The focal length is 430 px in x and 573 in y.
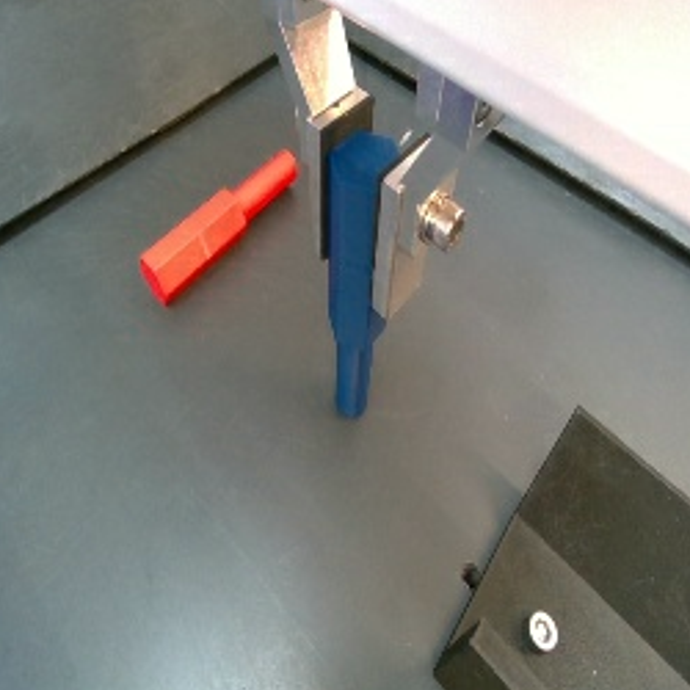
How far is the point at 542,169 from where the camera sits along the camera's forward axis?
0.948ft

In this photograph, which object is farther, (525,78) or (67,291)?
(67,291)

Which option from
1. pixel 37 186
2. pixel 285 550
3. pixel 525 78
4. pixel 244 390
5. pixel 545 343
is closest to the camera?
pixel 525 78

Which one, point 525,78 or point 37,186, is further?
point 37,186

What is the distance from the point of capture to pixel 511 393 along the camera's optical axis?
210mm

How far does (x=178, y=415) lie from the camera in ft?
0.64

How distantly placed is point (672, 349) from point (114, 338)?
0.29 m

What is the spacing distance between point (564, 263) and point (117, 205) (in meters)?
0.27

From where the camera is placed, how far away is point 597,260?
254 millimetres

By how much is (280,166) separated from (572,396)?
0.601 ft

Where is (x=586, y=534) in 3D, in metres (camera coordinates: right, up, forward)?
(0.091, -0.053, 0.163)

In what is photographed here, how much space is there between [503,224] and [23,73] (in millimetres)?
285

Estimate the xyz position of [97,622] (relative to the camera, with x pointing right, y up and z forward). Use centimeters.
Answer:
(-9.1, -7.7, 15.5)

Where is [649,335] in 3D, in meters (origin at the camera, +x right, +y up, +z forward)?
(0.162, 0.004, 0.230)

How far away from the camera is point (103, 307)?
0.726ft

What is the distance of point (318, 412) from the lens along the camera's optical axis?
20.0 centimetres

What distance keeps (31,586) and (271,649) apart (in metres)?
0.09

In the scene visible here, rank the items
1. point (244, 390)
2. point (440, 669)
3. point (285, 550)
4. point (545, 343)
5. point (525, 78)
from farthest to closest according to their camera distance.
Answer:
point (545, 343) > point (244, 390) > point (285, 550) > point (440, 669) > point (525, 78)

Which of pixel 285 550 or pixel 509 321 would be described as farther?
pixel 509 321

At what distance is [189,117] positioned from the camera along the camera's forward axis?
301mm

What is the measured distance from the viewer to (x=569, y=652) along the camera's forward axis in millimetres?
153

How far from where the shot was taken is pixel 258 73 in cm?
32.9

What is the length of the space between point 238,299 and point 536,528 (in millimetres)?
161
